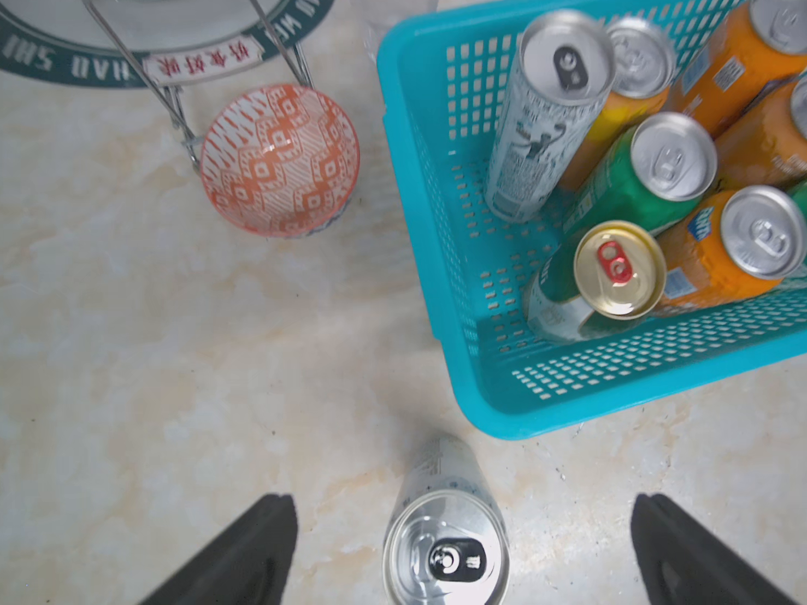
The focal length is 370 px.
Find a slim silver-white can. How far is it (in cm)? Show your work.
Position in the image: (562, 69)
Edge pixels: (503, 101), (586, 132)
Size in pixels = √((586 - 503)² + (132 - 101)²) = 89 px
Physical size ≈ 5.1 cm
Distance from the camera = focal length × physical size / size in pixels = 370 × 5.1 / 89 = 21.2 cm
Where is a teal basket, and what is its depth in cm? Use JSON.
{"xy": [529, 387], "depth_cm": 24.6}
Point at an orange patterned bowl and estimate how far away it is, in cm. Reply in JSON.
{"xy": [282, 146], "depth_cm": 31.5}
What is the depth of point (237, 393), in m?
0.295
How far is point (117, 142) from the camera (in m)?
0.325
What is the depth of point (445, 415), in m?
0.301
